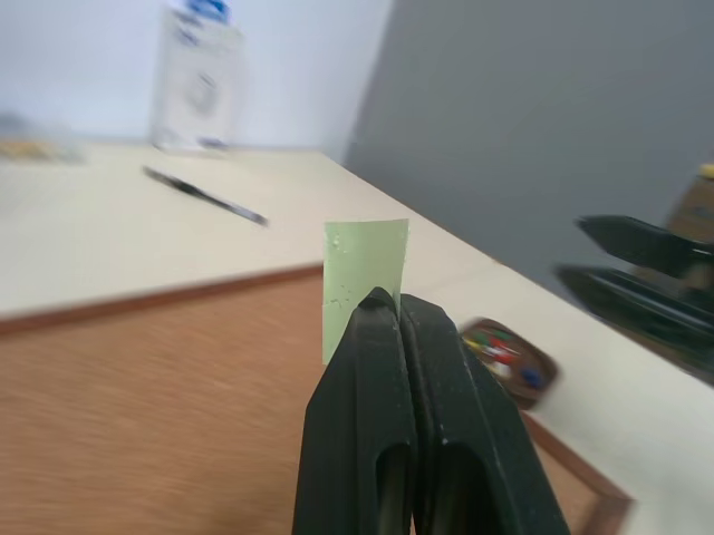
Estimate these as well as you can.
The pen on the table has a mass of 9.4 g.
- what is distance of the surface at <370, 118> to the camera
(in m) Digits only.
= 0.849
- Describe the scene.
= A black gripper holds a small pale green piece of paper above a brown board with a wooden frame, lying on a white table. A pen, a small dark container of colourful bits and a white package are also on the table. Another dark gripper-like tool reaches in from the right, in front of a grey wall or panel.
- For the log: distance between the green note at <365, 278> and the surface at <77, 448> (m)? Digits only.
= 0.175
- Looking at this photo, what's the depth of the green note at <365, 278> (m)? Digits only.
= 0.111
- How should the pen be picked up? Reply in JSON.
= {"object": "pen", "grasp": "pinch across the middle of the barrel", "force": "light", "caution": "keep the fingers from pressing hard into the table"}
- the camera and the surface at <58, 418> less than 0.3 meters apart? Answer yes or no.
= Yes.
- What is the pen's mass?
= 9.4 g
